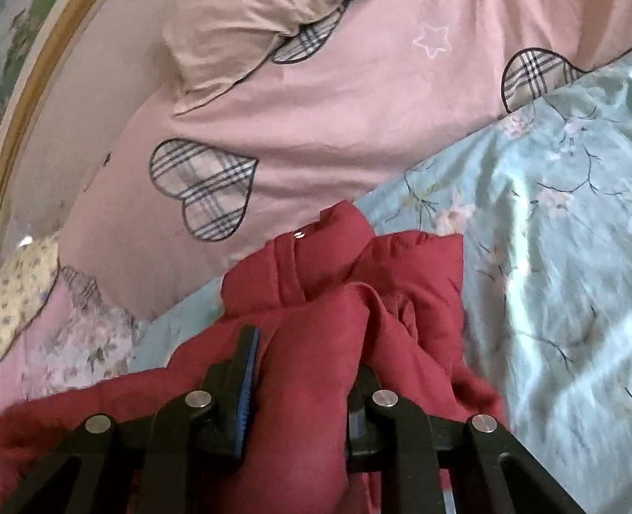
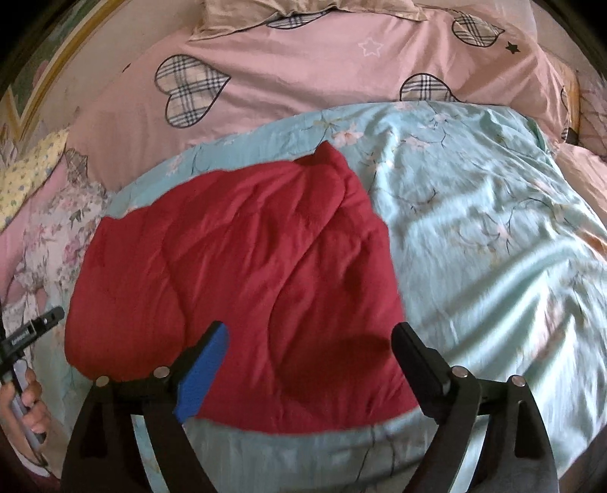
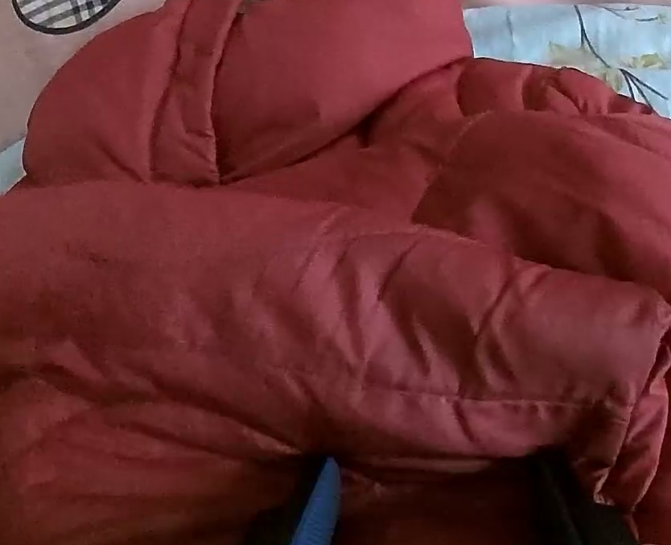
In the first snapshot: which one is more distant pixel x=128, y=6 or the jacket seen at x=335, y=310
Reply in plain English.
Pixel x=128, y=6 sits farther back.
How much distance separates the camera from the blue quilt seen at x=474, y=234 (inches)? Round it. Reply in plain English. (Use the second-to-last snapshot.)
Around 9 inches.
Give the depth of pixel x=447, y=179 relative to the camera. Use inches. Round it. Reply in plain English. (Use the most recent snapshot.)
That's 5 inches.
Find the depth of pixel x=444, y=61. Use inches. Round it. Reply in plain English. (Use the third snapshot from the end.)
Depth: 16 inches.
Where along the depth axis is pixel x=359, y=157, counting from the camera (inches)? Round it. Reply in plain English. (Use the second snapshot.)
Close to 14 inches.
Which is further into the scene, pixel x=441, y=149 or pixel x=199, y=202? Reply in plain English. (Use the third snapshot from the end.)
It would be pixel x=199, y=202.
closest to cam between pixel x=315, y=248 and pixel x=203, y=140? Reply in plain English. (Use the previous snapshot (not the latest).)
Pixel x=315, y=248 is the nearer one.
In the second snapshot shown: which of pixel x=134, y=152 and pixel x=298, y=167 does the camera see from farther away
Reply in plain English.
Pixel x=134, y=152 is farther.
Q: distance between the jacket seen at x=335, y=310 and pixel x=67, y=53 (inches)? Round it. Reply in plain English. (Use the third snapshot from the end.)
~38 inches
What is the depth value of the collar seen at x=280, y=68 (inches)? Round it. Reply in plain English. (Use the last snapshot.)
Maybe 8 inches.
